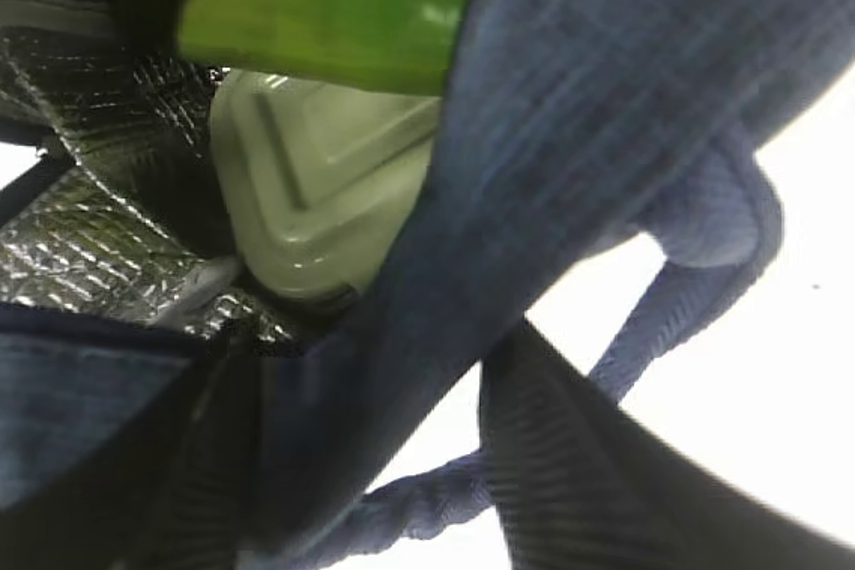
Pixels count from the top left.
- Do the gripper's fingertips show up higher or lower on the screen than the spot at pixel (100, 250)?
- lower
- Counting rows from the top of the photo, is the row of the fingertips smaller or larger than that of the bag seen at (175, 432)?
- smaller
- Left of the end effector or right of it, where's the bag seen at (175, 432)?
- left
